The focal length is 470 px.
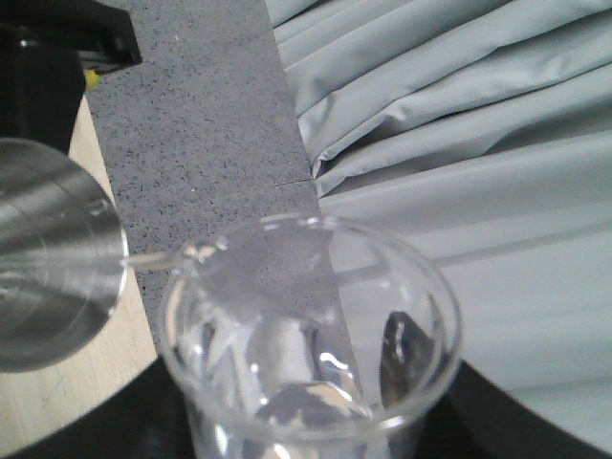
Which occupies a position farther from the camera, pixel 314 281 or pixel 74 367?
pixel 74 367

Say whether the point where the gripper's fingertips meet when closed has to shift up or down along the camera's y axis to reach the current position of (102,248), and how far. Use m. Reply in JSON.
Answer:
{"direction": "up", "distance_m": 0.025}

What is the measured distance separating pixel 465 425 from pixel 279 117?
0.553 m

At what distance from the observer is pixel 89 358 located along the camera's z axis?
291 mm

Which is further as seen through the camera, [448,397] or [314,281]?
[314,281]

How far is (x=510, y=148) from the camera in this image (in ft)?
1.748

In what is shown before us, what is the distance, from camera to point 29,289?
0.114m

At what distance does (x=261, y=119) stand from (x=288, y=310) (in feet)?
1.556

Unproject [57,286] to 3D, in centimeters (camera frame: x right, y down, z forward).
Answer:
(-6.1, 1.6, 11.4)

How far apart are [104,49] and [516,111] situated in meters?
0.442

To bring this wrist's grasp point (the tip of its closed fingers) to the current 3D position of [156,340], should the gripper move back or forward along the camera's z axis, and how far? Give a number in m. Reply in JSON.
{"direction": "forward", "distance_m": 0.232}

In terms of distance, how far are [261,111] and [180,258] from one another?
0.470 m

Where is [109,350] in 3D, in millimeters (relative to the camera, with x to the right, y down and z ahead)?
(-129, 84, 304)

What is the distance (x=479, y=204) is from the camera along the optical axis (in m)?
0.555

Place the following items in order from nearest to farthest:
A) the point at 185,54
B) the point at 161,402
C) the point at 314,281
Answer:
the point at 161,402, the point at 314,281, the point at 185,54

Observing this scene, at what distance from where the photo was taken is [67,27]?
14.9 centimetres

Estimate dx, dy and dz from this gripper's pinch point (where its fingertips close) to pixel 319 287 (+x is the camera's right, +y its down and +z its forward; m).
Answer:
(0.002, -0.014, 0.003)

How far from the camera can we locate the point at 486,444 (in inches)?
2.53

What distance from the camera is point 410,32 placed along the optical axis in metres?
0.541

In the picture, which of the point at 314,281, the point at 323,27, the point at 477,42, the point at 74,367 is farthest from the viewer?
the point at 323,27

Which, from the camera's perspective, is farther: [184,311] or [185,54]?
[185,54]

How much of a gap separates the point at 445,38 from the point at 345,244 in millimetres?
461

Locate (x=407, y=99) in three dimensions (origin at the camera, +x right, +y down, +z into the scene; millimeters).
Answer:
(113, -137, 538)

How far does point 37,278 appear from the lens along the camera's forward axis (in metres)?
0.115

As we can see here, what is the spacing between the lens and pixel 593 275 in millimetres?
533

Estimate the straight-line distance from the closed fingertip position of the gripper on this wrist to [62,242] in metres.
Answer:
0.067

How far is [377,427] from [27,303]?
86 millimetres
